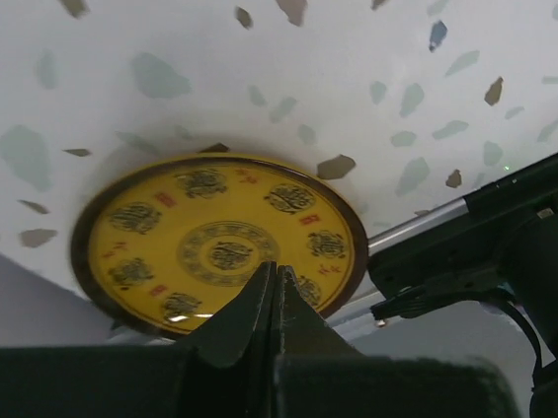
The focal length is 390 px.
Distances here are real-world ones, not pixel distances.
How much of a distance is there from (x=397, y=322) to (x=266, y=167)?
6.96 inches

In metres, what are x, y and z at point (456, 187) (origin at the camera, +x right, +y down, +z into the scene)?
(0.094, -0.011, 0.199)

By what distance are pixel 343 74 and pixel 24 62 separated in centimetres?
11.8

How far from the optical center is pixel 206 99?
0.512 feet

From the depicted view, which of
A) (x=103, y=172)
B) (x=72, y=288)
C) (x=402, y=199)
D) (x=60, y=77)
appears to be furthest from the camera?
(x=72, y=288)

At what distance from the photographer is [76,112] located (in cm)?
15.7

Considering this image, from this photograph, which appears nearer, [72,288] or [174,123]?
[174,123]

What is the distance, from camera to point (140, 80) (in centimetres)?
14.9

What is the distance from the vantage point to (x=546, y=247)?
0.184 m

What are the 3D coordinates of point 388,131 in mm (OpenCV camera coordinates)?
(50, -35, 172)

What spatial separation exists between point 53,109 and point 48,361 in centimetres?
15.0

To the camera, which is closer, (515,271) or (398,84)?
(398,84)

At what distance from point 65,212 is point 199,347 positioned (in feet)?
0.503

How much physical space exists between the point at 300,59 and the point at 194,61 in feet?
0.132

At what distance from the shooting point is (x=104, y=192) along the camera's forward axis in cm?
17.5

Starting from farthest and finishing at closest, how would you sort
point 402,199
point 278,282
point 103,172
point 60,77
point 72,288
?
point 72,288 → point 402,199 → point 103,172 → point 60,77 → point 278,282

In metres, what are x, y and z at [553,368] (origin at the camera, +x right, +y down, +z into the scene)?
(0.117, 0.068, 0.157)

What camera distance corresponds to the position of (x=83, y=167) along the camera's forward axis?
0.574ft

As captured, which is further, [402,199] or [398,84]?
[402,199]

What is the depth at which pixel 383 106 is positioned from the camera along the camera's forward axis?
163 millimetres

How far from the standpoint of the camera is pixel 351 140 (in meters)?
0.174

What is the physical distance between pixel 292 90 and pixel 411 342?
227mm

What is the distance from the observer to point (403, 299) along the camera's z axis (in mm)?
261
